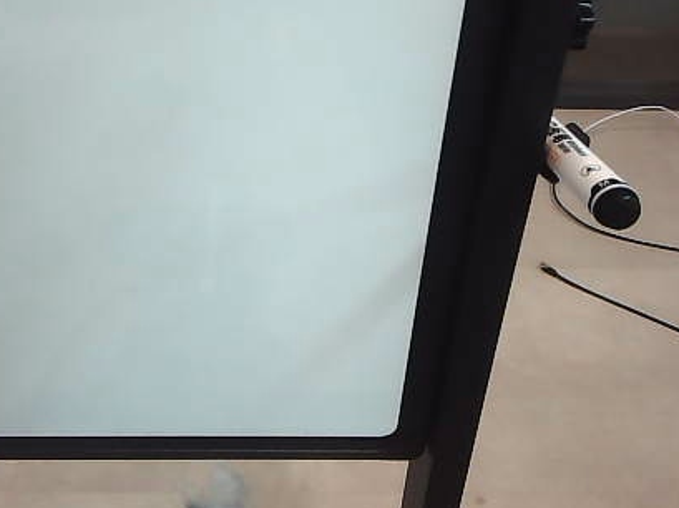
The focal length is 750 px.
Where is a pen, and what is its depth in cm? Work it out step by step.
Position in the image: (593, 176)
Opposite edges: (571, 189), (602, 162)
Size in pixels = √((602 - 571)² + (189 - 162)²) = 41 px
Actual size ≈ 1.4 cm
Distance = focal length · actual size / size in pixels = 750 · 1.4 / 41 = 25.6 cm
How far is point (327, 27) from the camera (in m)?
0.277
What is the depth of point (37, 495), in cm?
120.6
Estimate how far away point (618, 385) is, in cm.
141.7
